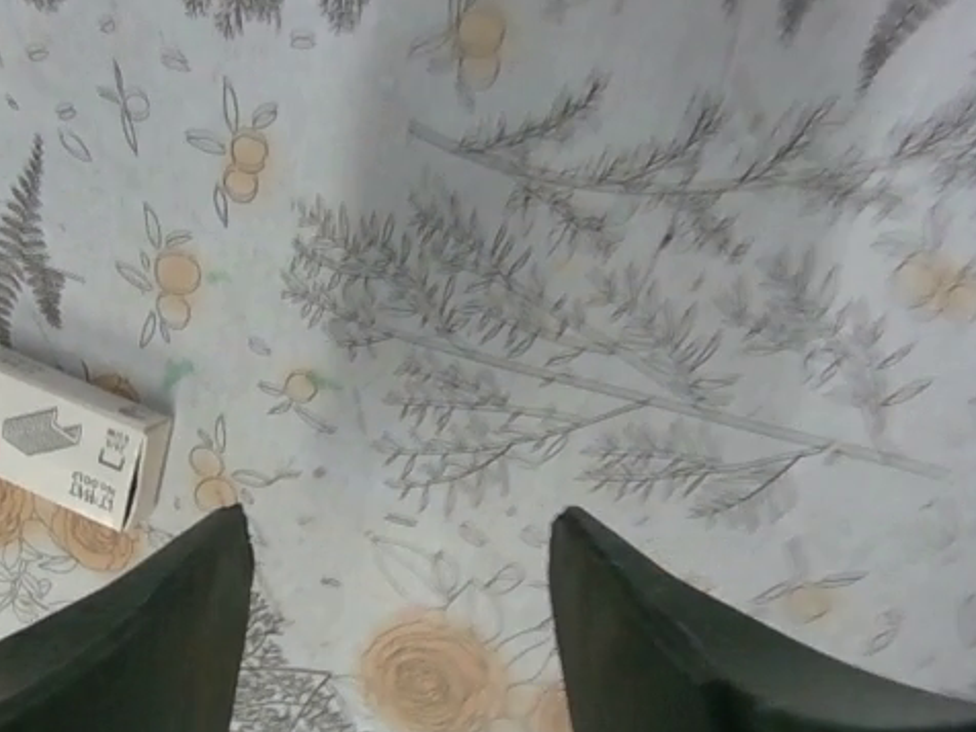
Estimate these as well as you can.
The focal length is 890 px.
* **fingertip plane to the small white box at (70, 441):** 0.061 m
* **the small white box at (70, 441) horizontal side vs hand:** left
